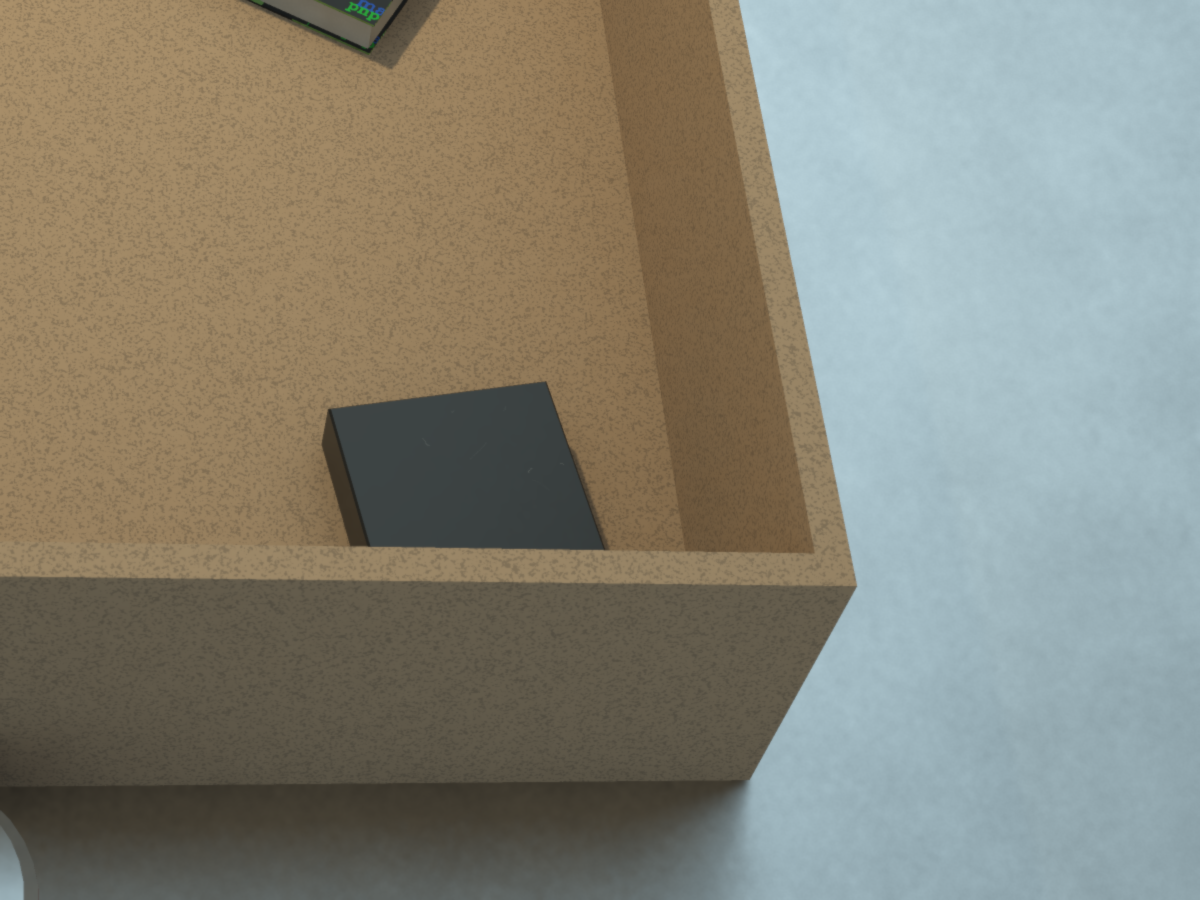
> what is distance of the point at (452, 546) to the camera
[A] 73.8 cm
[B] 31.1 cm
[C] 20.2 cm
[D] 47.9 cm
[A] 73.8 cm
> between the point at (424, 570) and the point at (1000, 350) which is further from camera
[A] the point at (1000, 350)
[B] the point at (424, 570)
[A] the point at (1000, 350)
> Give the depth of the box @ (459, 472) relative to the camera.
[A] 40.4 cm
[B] 75.5 cm
[B] 75.5 cm
> Find the real distance, not the image one, between the point at (424, 570) and the box @ (459, 472).
[A] 3.6 cm
[B] 7.1 cm
[C] 13.9 cm
[C] 13.9 cm
> The point at (813, 306) is how far from the camera?
[A] 51.5 cm
[B] 86.3 cm
[C] 144.5 cm
[B] 86.3 cm
> Let me know the depth of the point at (301, 333).
[A] 80.3 cm
[B] 45.5 cm
[C] 25.8 cm
[A] 80.3 cm
> Quick one: depth of the point at (358, 537)?
[A] 48.0 cm
[B] 74.3 cm
[B] 74.3 cm
> What's the range from the camera to the point at (464, 833)?
[A] 70.9 cm
[B] 120.1 cm
[A] 70.9 cm
